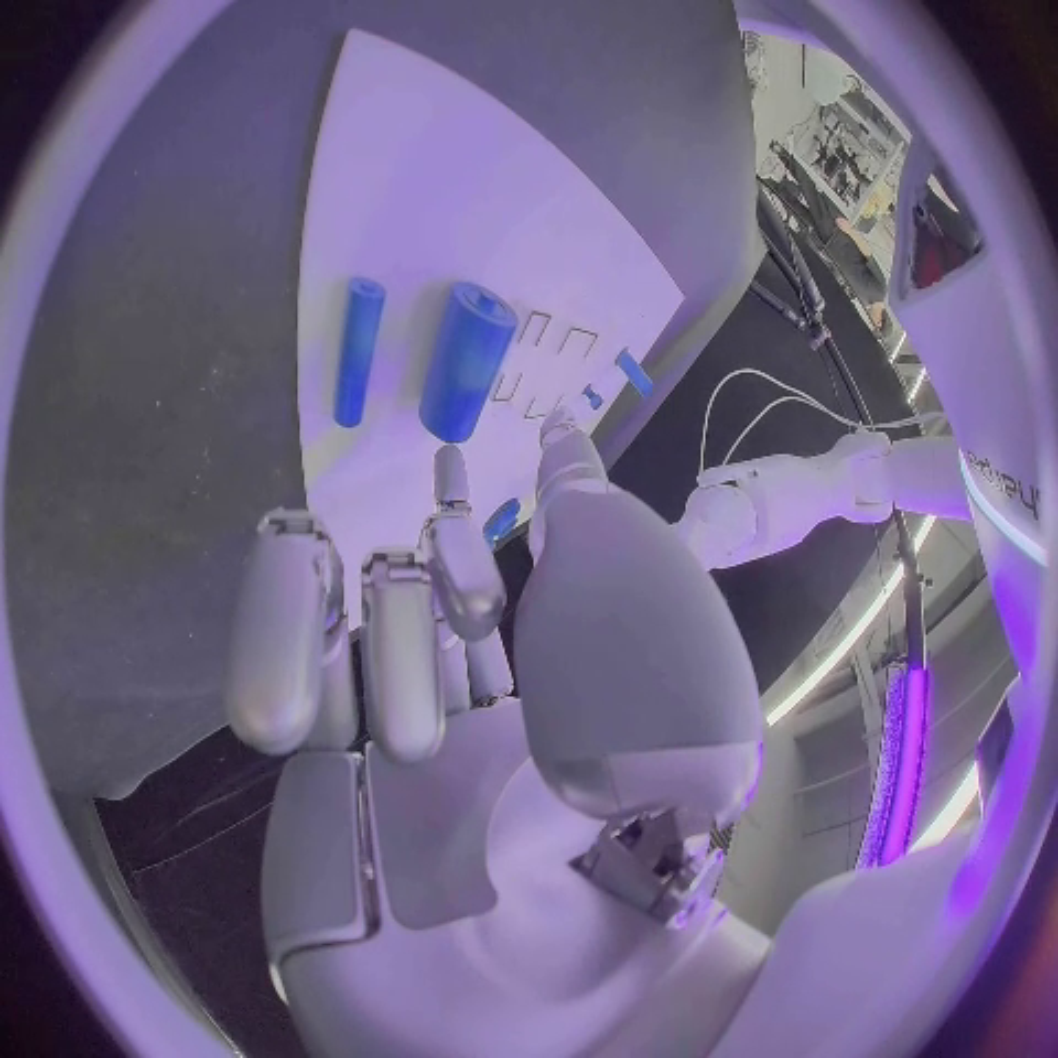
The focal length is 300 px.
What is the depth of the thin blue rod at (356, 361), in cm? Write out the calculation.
Actual size ≈ 4.9 cm
Opposite edges: (347, 427), (368, 281)
Apparent size = √((368 - 347)² + (427 - 281)²) = 148 px
Depth = focal length · actual size / apparent size = 300 · 4.9 / 148 = 9.9 cm
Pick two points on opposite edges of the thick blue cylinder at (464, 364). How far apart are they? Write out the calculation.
Actual size ≈ 3.1 cm
Opposite edges: (432, 355), (498, 374)
Apparent size = √((498 - 432)² + (374 - 355)²) = 69 px
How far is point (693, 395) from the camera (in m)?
0.639
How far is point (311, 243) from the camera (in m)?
0.065
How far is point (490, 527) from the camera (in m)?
0.381
